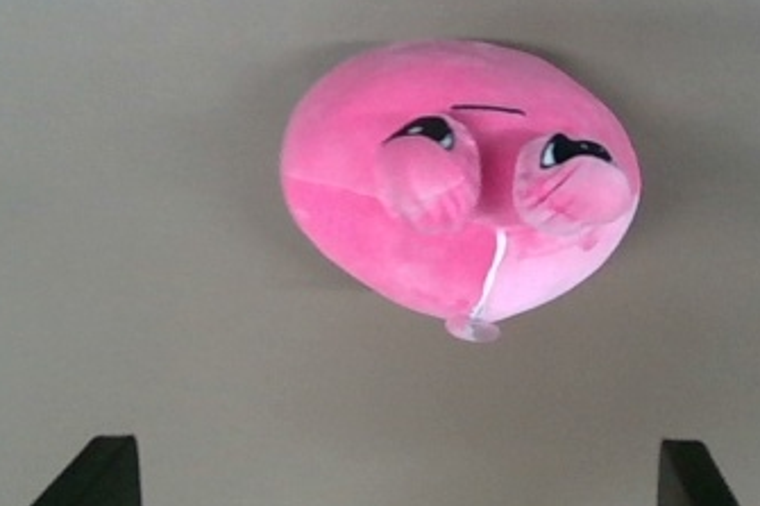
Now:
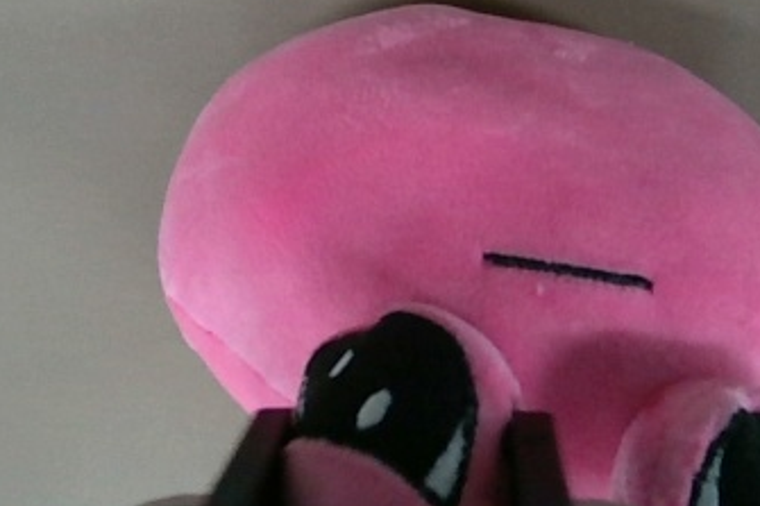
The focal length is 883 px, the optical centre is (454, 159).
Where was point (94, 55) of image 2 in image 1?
[222, 101]
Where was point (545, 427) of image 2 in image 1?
on the gripper
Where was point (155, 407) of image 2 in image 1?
[245, 343]
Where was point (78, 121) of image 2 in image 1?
[210, 142]
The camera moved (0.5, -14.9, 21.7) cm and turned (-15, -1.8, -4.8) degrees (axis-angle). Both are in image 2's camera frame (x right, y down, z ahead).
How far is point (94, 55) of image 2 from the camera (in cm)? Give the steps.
In image 1: (222, 101)
Lens distortion: small
Without the rotation = (222, 101) rotated by (15, 1.8, 4.8) degrees = (255, -159)
Shift in y = -159 - 55 = -214 px
Pixels from centre = -159 - 159 = -318 px
Depth = (focal length × move down - pixels from centre × move ahead) / shift = (883 × (-14.9) - (-318) × 21.7) / (-214) = (-13156.7 - (-6900.6)) / (-214) = -6256.1 / (-214) = 29.2 cm
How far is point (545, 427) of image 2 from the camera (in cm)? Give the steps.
In image 1: it moves with the camera, so can't triangulate
Depth ≈ 15.2 cm
